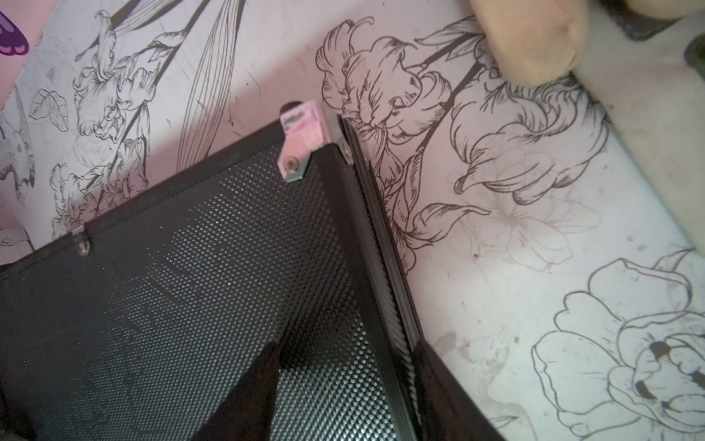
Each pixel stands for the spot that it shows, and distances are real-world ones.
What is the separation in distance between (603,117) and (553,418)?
0.14 metres

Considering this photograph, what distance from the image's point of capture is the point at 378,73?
13.8 cm

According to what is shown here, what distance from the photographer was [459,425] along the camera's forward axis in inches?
2.41

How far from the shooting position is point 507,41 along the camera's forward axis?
10.5 centimetres

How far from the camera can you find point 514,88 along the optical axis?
118mm

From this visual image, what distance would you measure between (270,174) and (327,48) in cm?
9.5

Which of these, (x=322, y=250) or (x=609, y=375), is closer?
(x=322, y=250)

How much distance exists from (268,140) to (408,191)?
7.9 cm

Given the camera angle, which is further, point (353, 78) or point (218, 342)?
point (353, 78)

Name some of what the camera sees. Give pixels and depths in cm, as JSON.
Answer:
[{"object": "case", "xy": [172, 286], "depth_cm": 11.3}, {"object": "cream glove", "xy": [534, 45], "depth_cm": 10.2}]

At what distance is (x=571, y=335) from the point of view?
11.8cm

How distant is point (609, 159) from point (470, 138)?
0.06m

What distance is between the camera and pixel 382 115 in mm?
139

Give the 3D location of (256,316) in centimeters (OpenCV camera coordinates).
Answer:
(-3.6, 3.7, 10.0)

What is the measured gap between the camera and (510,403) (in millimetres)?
128

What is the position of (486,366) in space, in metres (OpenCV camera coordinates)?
(0.075, 0.074, 0.131)

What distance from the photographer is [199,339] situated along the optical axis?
110mm
